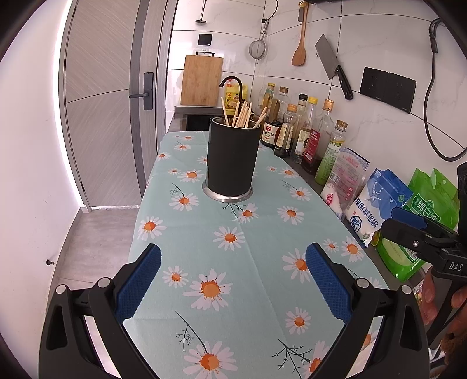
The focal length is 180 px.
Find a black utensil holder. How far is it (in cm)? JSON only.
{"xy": [232, 147], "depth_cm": 32.8}
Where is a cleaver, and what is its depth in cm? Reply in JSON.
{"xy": [328, 58], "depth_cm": 42.1}
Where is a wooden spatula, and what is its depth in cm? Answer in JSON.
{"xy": [299, 58], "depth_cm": 56.9}
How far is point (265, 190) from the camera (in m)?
0.448
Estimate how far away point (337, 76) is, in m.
0.424
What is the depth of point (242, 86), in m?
1.071
